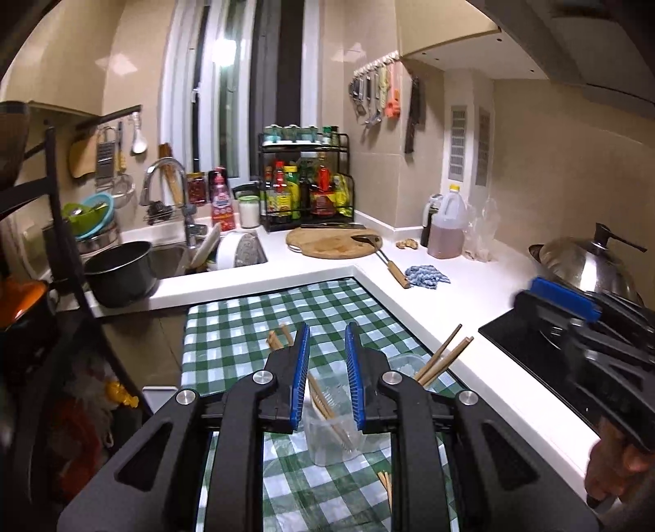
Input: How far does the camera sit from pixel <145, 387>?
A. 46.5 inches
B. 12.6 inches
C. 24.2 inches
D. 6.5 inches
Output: C
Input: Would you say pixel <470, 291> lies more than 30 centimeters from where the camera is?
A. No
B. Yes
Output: B
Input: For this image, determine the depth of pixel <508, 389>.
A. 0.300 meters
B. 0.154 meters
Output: A
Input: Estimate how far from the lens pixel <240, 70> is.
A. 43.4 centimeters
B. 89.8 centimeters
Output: B
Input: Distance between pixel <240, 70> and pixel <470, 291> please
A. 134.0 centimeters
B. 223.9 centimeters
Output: A
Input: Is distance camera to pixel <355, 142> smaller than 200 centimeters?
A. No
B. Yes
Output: B
